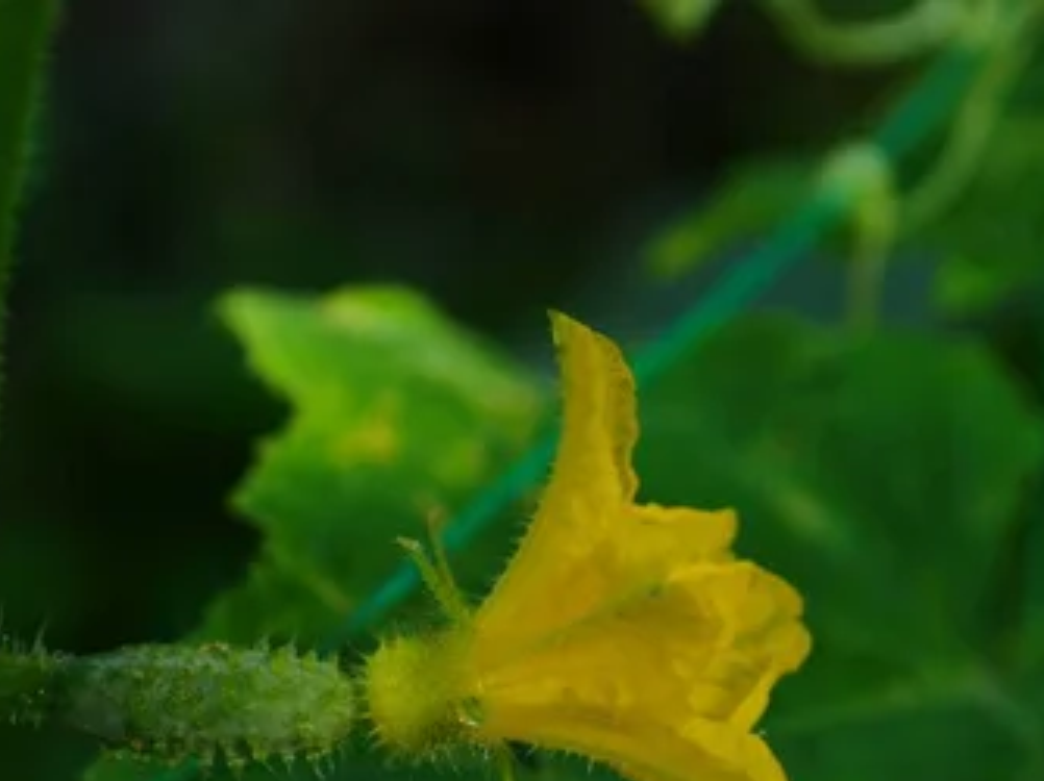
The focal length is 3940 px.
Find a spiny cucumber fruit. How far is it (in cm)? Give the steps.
Location: (195, 701)
Edges: (4, 679), (357, 713)
Apparent size = sqrt((357 - 4)**2 + (713 - 679)**2) = 355 px
Actual size ~ 2.4 cm
Distance = focal length * actual size / apparent size = 3940 * 2.4 / 355 = 26.6 cm
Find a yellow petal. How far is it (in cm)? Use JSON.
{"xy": [682, 770], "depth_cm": 25.6}
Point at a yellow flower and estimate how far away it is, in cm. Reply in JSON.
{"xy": [614, 635], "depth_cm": 25.5}
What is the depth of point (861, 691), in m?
0.374
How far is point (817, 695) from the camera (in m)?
0.369
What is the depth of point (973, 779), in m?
0.358
